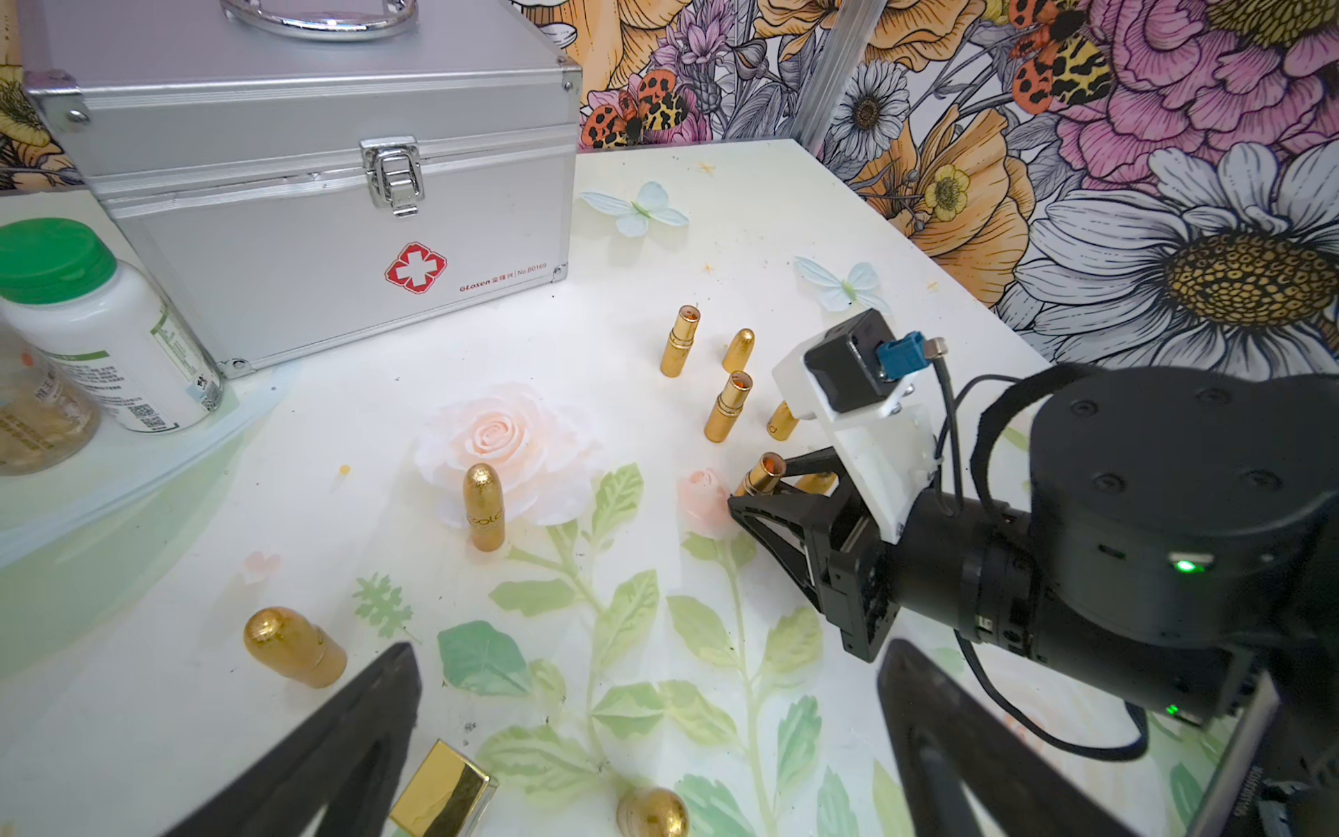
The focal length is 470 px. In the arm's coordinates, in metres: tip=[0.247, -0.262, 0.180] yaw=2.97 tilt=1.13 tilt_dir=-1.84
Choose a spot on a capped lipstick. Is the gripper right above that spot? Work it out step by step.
Capped lipstick: pixel (482, 508)
Going straight down, the gripper lands at: (584, 742)
Offset right in the picture ≈ -0.063 m
Offset up in the picture ≈ 0.089 m
Picture right, in the arm's axes = (cos(yaw), sin(yaw)) = (cos(2.97), sin(2.97)) = (-0.985, 0.171)
Picture up, in the arm's axes = (-sin(yaw), cos(yaw)) = (-0.171, -0.985)
Move = offset right · picture right + offset up · picture up = -0.063 · (-0.985, 0.171) + 0.089 · (-0.171, -0.985) = (0.047, -0.098) m
Target = tip + move = (0.247, -0.262) + (0.047, -0.098) = (0.294, -0.360) m
Distance to move = √(0.047² + (-0.098)²) = 0.109 m
Lined up (within 0.02 m)? 0.109 ≥ 0.02, so no
